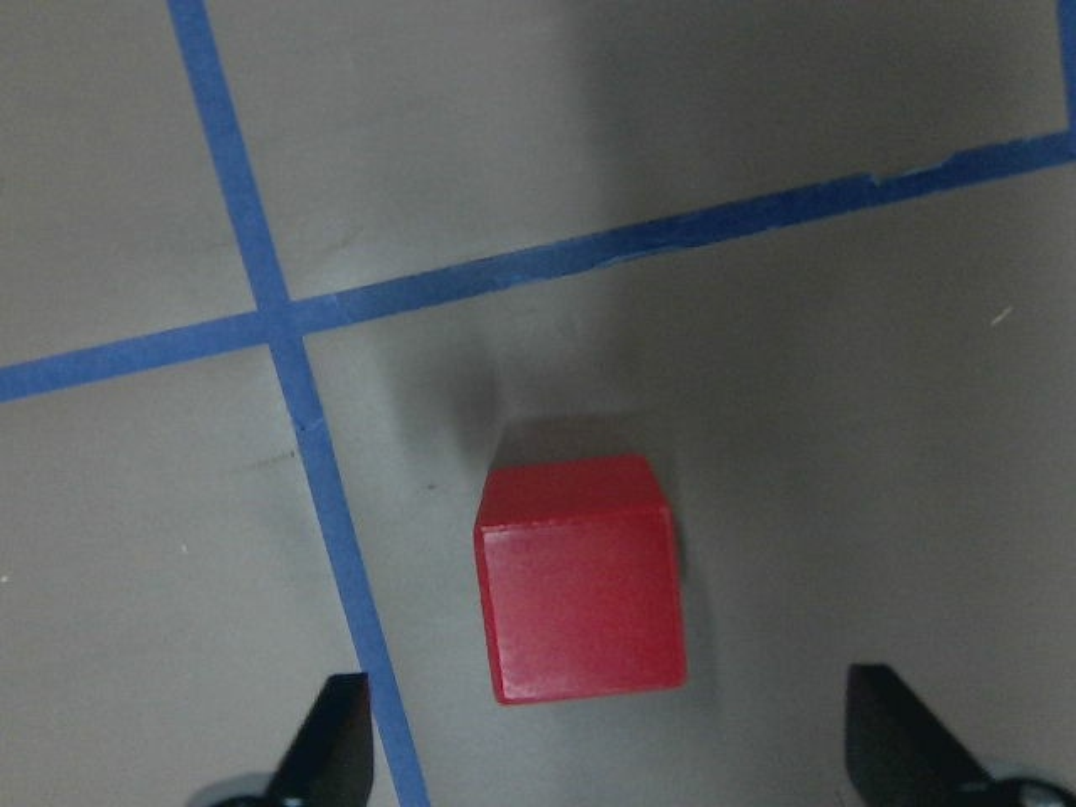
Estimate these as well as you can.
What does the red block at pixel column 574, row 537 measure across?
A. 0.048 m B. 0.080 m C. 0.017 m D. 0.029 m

A

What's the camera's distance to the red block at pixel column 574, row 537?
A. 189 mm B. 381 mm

A

